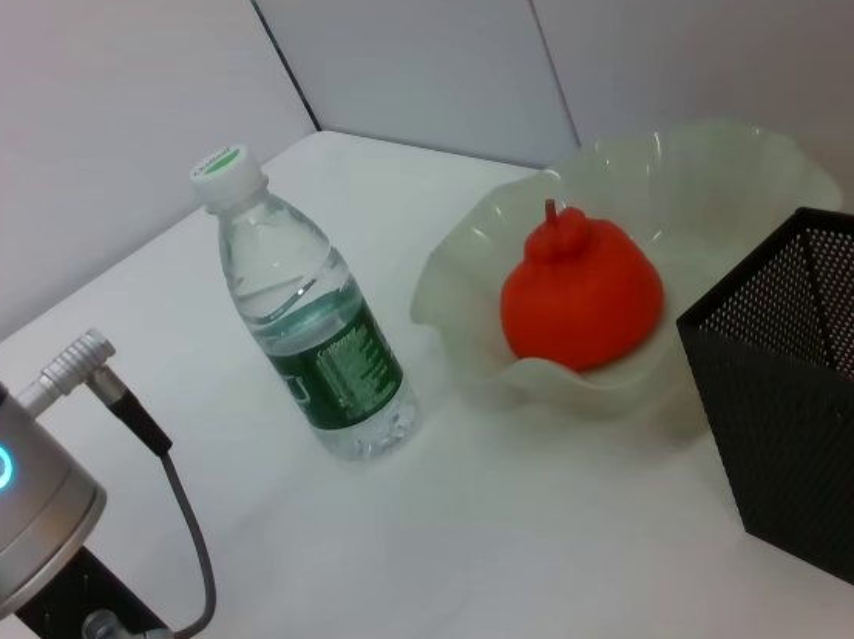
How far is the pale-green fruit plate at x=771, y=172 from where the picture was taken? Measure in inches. approx. 18.8 in
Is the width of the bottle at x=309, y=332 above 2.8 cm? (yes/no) yes
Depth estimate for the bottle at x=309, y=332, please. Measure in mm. approx. 453 mm
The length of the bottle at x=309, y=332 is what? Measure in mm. approx. 176 mm
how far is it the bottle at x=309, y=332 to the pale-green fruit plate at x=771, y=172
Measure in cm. approx. 24.7 cm
